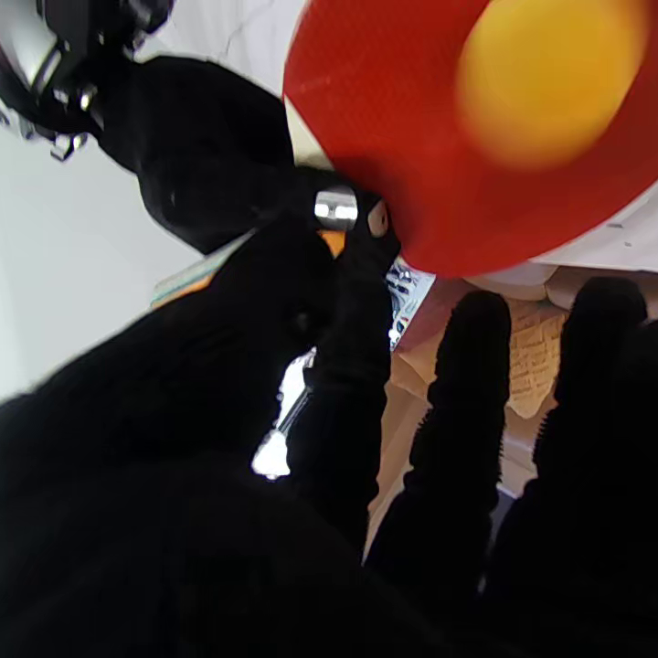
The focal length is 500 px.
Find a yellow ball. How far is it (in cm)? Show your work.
Position in the image: (554, 51)
Opposite edges: (457, 84), (631, 84)
Size in the image = 631 - 457 = 174 px
True size: about 6.0 cm
Distance from the camera = focal length * true size / size in the image = 500 * 6.0 / 174 = 17.2 cm
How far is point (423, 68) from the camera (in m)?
0.160
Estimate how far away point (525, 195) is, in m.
0.195
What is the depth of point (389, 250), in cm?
19.2
